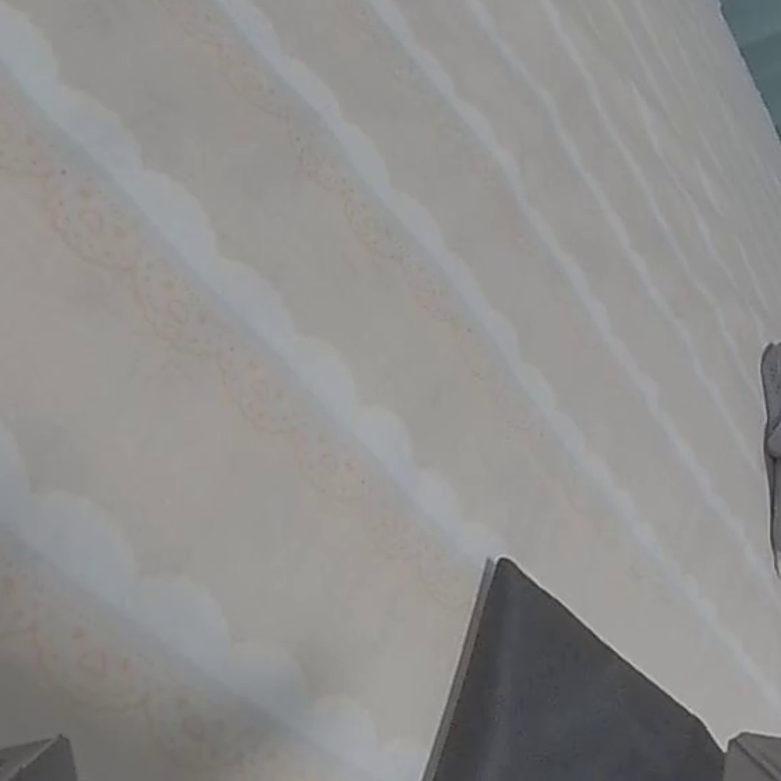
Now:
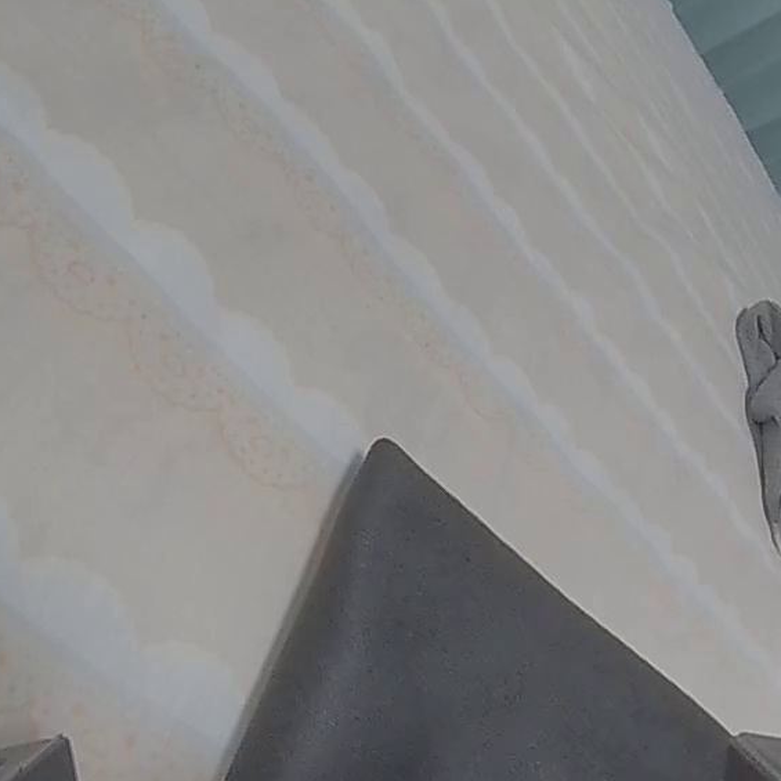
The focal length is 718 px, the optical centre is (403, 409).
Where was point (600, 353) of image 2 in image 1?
[659, 428]
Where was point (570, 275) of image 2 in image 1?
[641, 359]
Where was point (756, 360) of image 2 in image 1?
[776, 395]
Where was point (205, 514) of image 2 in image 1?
[415, 639]
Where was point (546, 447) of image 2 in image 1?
[620, 527]
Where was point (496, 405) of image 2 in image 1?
[589, 500]
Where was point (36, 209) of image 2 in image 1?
[295, 411]
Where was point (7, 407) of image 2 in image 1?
[297, 587]
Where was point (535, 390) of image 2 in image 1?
[614, 478]
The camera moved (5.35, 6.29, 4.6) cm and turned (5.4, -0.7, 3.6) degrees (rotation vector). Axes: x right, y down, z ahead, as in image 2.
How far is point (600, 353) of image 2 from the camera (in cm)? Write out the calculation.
In image 1: (659, 428)
Lens distortion: too large to triangulate
Depth ≈ 32.4 cm
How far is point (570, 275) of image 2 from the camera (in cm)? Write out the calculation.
In image 1: (641, 359)
Lens distortion: small
Corrected for the turn = (641, 359) rotated by (-5.4, 0.7, -3.6) degrees = (649, 412)
Shift in y = 412 - 275 = 137 px
Pixels from centre = 412 - 409 = 3 px
Depth = (focal length × move down - pixels from centre × move ahead) / shift = (718 × 6.29 - 3 × 4.6) / 137 = (4516.22 - 13.8) / 137 = 4502.42 / 137 = 32.9 cm
